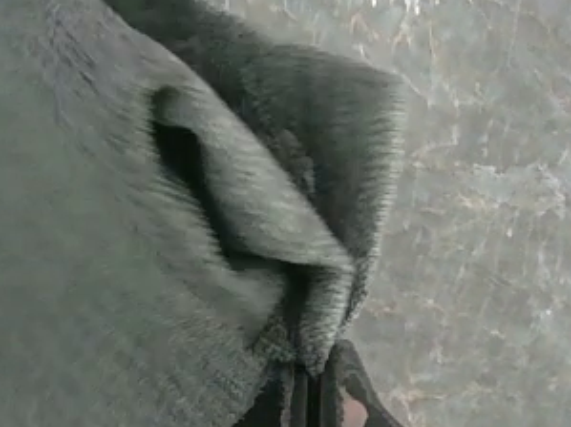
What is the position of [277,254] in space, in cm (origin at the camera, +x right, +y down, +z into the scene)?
(-0.1, 0.8, 14.9)

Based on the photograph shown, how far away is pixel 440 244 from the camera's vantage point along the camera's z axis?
1.672 feet

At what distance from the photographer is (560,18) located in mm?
531

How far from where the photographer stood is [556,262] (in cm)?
57.5

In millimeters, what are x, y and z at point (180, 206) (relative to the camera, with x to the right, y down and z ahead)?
(-20, -1, 161)

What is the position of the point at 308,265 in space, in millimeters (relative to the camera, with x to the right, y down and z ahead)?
(4, 10, 148)

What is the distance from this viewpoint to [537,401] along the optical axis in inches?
23.40

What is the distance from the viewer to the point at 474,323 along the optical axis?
541mm

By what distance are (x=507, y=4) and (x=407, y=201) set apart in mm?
136

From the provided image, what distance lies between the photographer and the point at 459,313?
0.53 meters

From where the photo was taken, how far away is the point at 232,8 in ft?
1.33

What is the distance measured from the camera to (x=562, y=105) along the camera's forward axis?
1.794 feet

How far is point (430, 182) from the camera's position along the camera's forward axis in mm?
496
